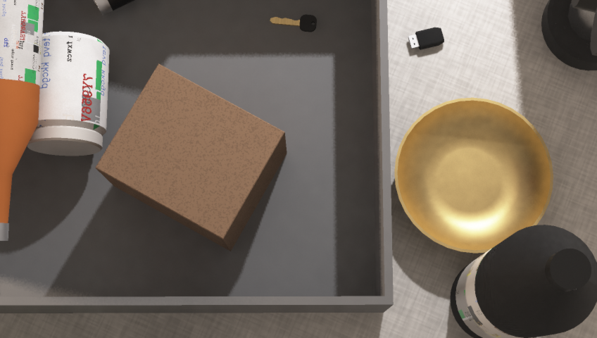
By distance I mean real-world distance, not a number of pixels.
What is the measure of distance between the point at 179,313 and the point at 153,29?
30.9 centimetres

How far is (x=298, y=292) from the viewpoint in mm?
1027

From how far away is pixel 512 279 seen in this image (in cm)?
77.6

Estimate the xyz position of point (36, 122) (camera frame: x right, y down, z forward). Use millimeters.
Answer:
(-253, -45, 959)

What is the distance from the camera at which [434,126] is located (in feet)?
3.43

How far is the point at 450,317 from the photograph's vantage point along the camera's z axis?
3.358 ft

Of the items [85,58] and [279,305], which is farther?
[85,58]

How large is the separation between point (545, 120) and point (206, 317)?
16.33 inches

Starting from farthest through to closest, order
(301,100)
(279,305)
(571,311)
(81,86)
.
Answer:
(301,100)
(81,86)
(279,305)
(571,311)

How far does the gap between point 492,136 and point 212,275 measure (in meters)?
0.33

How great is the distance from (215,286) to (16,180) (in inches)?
9.48

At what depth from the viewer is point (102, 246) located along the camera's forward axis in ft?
3.41

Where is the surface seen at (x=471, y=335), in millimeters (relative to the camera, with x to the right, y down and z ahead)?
(176, 169, 1012)

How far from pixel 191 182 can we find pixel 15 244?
223mm

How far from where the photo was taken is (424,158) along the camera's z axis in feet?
3.44

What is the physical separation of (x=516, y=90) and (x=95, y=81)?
445 millimetres

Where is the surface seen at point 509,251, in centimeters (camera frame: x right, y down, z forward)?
(16.8, 6.5, 79.1)

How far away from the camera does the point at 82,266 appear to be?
1.03 metres

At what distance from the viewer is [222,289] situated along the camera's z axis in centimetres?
102.9

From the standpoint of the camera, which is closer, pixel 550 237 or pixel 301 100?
pixel 550 237

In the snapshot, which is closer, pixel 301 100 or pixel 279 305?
pixel 279 305

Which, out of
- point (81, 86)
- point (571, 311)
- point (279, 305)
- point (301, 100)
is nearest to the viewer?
point (571, 311)

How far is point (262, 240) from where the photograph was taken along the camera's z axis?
1.04 metres
